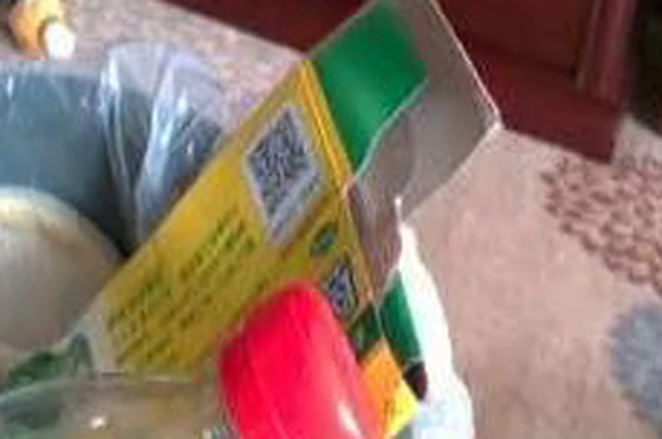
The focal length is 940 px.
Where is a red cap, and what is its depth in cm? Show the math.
Pixel: (299, 405)
Endpoints: (239, 438), (365, 388)
Span in the image = sqrt((365 - 239)**2 + (438 - 388)**2) = 136 px
Physical span ~ 2.3 cm
Distance from the camera = focal length * physical span / span in the image = 940 * 2.3 / 136 = 15.9 cm
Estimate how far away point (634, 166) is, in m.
1.22
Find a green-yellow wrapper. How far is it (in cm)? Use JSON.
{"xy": [276, 183], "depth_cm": 21.9}
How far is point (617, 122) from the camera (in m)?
1.20
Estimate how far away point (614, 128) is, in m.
1.20
